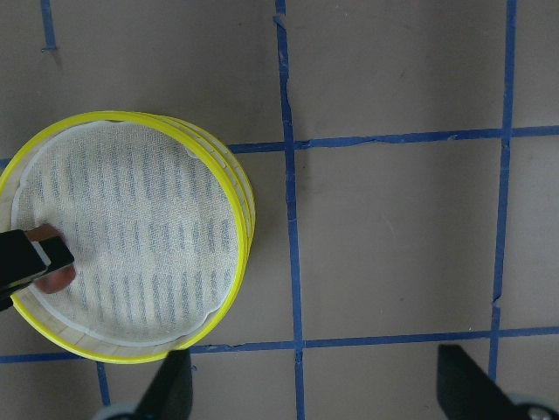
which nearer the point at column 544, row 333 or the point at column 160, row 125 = the point at column 160, row 125
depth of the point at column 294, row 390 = 50 cm
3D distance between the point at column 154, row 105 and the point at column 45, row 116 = 12 cm
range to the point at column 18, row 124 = 44 cm
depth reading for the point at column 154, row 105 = 43 cm
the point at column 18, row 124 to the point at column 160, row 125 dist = 23 cm
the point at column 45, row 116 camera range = 44 cm
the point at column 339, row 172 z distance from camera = 45 cm
